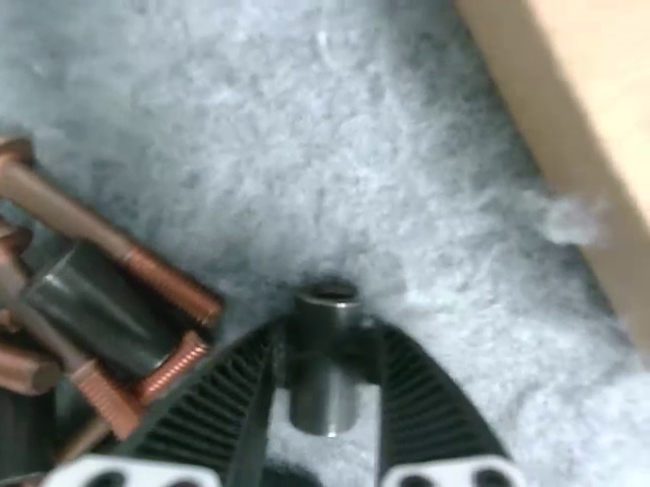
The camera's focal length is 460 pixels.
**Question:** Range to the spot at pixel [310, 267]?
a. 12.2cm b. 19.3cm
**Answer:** a

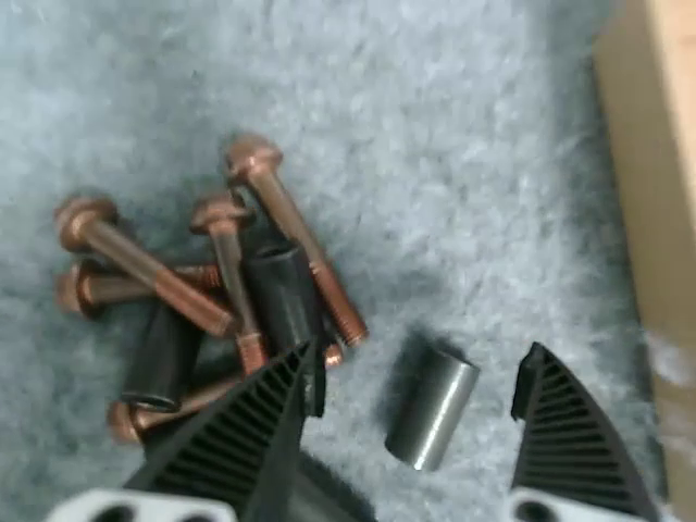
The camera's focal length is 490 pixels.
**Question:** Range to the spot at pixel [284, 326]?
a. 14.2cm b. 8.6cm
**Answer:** a

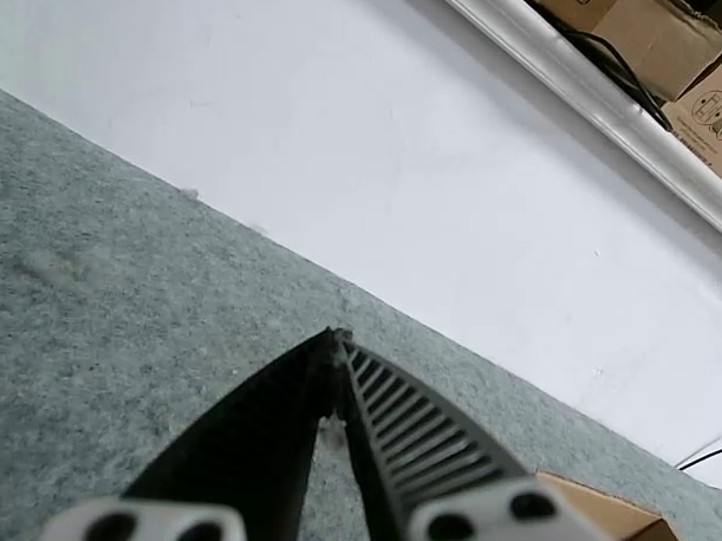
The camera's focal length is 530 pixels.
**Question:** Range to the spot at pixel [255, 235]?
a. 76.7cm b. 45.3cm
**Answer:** b

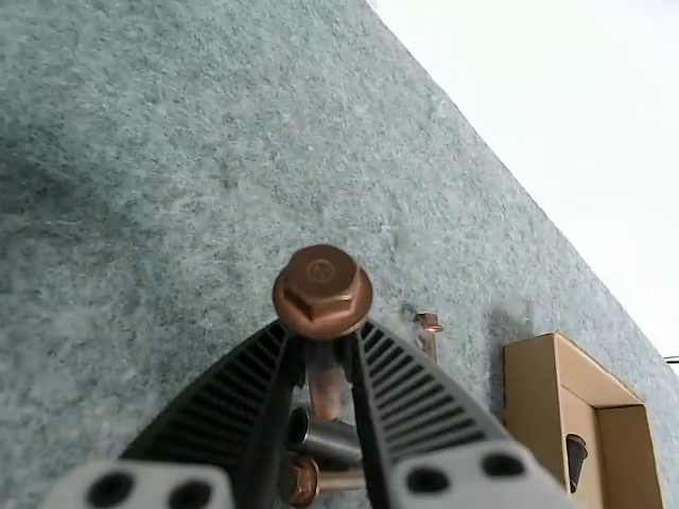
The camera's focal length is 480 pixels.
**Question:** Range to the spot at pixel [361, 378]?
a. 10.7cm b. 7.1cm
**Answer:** a

